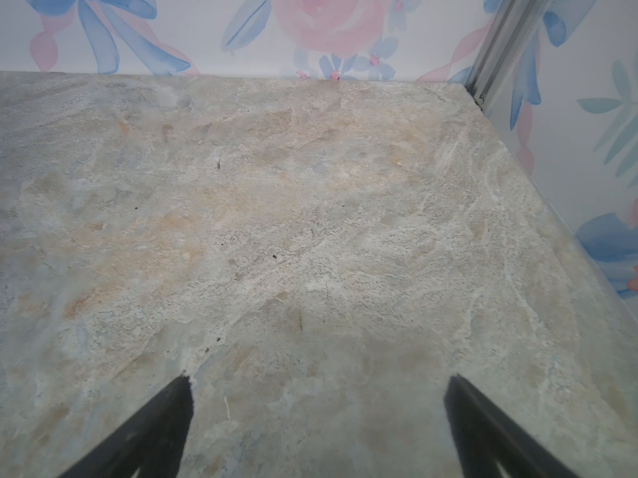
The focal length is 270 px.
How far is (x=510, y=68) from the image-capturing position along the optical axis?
0.335 meters

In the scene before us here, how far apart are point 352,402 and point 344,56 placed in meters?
0.372

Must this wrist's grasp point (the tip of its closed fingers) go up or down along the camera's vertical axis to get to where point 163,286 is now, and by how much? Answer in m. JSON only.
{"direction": "up", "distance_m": 0.019}

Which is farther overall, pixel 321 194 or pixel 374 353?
pixel 321 194

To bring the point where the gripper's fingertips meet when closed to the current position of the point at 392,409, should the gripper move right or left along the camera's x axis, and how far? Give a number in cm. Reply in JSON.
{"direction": "right", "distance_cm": 4.0}

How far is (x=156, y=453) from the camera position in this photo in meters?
0.076

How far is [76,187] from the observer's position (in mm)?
233

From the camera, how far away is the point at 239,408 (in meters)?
0.149

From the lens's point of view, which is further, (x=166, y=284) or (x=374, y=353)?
(x=166, y=284)

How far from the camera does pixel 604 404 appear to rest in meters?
0.154

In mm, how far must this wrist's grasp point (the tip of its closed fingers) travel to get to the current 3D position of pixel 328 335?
77

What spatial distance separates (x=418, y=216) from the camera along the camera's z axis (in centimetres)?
22.7

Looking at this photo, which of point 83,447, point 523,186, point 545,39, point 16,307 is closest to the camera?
point 83,447

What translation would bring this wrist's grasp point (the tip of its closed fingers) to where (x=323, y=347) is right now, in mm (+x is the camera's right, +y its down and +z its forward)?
(2, 13, 73)

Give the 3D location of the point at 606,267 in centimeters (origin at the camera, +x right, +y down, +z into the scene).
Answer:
(26.8, 2.5, 24.4)

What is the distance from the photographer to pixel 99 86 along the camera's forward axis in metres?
0.325

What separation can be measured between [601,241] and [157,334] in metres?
0.379

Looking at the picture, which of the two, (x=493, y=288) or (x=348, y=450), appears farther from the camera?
(x=493, y=288)

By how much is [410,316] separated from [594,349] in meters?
0.119

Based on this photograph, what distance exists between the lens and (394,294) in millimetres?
187

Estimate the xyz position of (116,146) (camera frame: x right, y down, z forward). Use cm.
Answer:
(-19.5, -8.4, 26.3)

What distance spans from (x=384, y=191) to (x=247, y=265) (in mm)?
133

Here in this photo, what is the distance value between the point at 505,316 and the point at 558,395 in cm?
4.7

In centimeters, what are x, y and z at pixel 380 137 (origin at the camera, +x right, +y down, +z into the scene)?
(6.6, -10.3, 28.9)

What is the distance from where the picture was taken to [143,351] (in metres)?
0.163

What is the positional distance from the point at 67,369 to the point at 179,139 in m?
0.201

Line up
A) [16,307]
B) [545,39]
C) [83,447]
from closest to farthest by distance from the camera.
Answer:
[83,447] → [16,307] → [545,39]
